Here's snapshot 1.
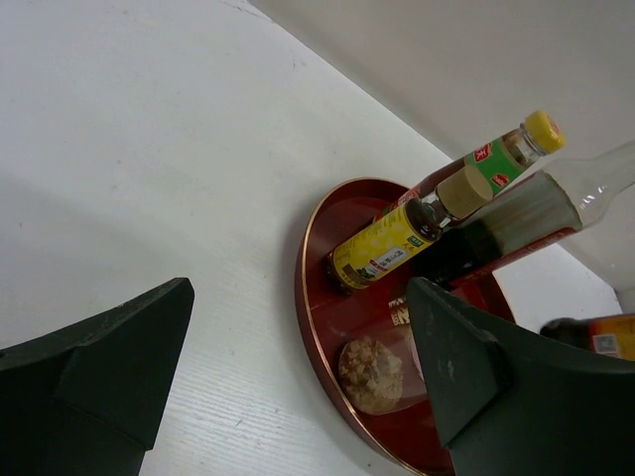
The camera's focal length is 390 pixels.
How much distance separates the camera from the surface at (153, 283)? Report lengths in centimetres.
26.0cm.
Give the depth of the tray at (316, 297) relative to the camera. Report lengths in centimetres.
33.0cm.
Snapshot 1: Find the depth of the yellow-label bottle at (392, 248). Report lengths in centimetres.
29.4cm.
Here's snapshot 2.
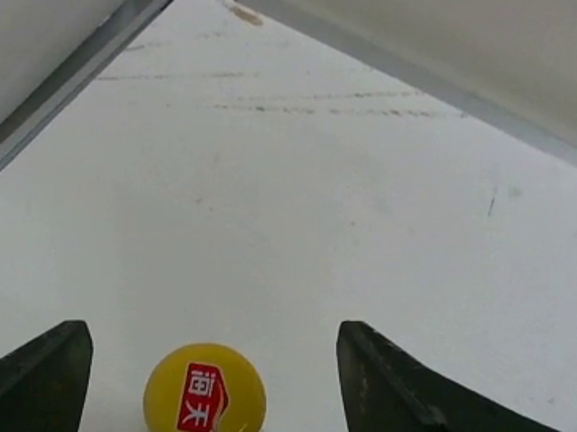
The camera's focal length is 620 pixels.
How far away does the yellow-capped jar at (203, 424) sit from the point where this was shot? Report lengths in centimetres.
15.6cm.
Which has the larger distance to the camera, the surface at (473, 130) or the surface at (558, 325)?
The surface at (473, 130).
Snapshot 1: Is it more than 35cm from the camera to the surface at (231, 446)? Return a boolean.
False
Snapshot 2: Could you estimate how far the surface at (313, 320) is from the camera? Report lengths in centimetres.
38.0cm.
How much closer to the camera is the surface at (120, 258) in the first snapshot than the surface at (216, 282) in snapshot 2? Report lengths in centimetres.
12.9cm.
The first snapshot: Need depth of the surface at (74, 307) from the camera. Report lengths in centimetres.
22.7cm.
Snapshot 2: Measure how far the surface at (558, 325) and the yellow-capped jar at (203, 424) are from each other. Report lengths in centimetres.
30.9cm.
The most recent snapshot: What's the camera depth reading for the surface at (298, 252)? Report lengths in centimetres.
40.3cm.
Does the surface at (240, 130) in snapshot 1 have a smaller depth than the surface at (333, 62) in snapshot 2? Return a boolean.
True
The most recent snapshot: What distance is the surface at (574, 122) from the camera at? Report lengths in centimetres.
48.2cm.
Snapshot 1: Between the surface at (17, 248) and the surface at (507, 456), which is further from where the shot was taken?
The surface at (17, 248).
